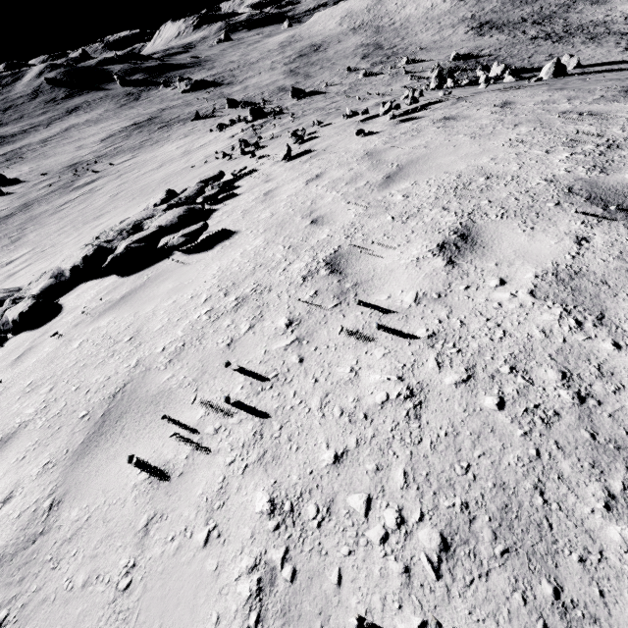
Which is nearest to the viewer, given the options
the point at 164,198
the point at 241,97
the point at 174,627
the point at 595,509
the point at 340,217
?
the point at 595,509

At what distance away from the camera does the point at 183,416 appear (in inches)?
79.2

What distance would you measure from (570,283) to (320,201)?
140 inches

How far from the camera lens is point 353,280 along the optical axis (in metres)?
2.62

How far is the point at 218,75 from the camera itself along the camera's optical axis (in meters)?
77.6

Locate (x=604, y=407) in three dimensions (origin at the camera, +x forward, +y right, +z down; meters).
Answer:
(1.29, 1.20, 0.39)

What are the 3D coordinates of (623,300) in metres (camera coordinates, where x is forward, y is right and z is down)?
(1.68, 1.65, -0.07)

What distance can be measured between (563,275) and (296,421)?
1850 millimetres

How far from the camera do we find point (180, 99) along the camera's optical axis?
6272cm

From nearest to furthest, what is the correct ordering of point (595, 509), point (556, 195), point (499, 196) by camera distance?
point (595, 509), point (556, 195), point (499, 196)

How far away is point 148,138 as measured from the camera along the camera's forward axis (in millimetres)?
39219

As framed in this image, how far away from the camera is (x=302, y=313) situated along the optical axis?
2486 millimetres

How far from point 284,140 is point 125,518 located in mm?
15045

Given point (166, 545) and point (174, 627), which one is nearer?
point (174, 627)

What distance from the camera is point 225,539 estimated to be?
1.32m

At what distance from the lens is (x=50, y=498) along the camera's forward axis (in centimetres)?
185

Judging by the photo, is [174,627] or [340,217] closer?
[174,627]

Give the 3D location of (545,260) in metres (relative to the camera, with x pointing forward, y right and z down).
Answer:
(2.10, 1.55, -0.36)

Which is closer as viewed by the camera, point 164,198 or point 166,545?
point 166,545

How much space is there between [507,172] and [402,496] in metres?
3.54

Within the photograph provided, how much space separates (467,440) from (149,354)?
261 centimetres

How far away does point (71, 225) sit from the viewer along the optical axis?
1731 cm

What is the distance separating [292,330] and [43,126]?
94.9m
